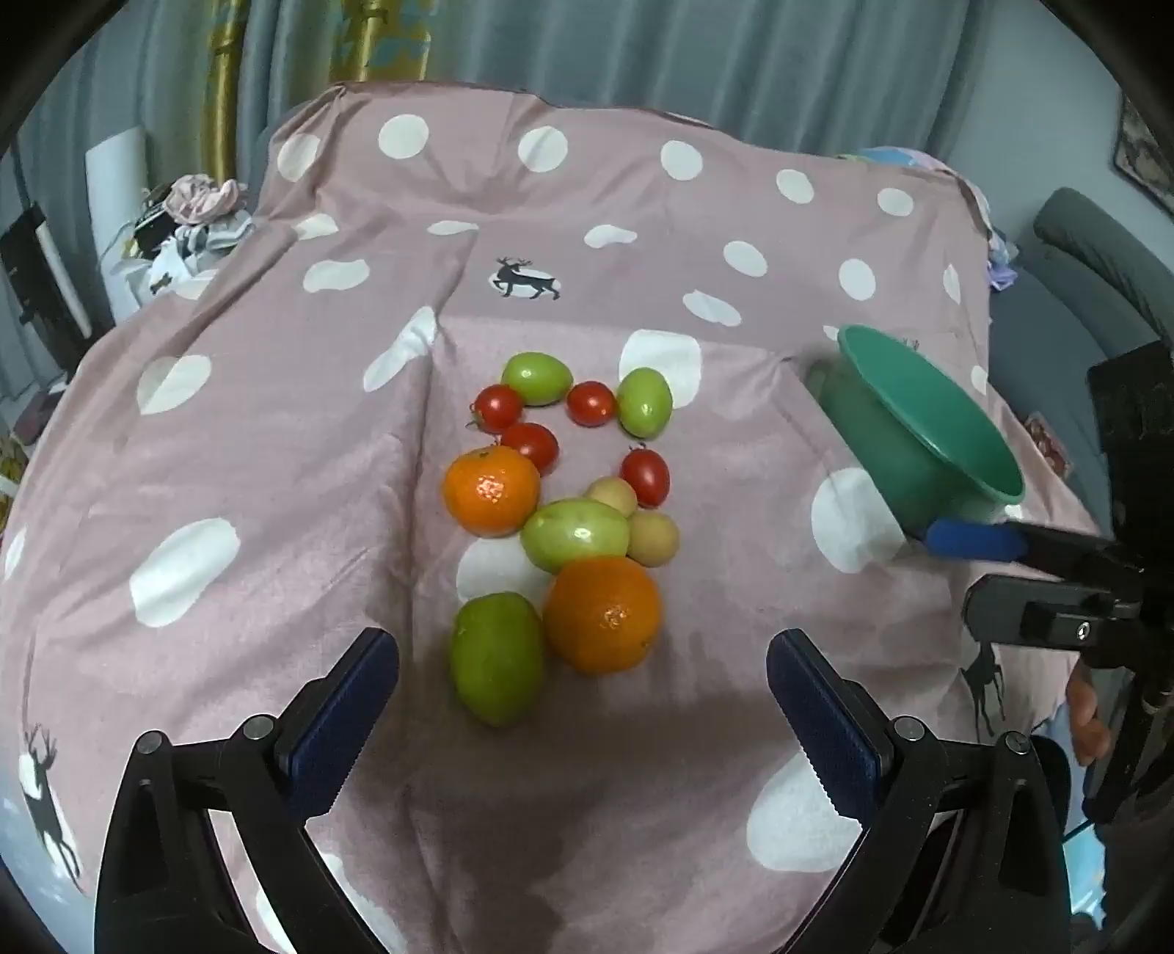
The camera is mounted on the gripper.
(1) Suppose both were swapped for identical balls at the same spots. Which ball would appear larger, the green fruit at (x=495, y=650) or the red tomato at (x=588, y=402)?
1: the red tomato 2: the green fruit
Solution: 2: the green fruit
(2) Is the right half of the image free of the part of the green plastic bowl at (x=927, y=445)?
1: yes 2: no
Solution: 2: no
(3) Which side of centre would the green plastic bowl at (x=927, y=445) appear on in a copy of this photo wrongly mirrored left-to-right once, right or left?
1: left 2: right
Solution: 1: left
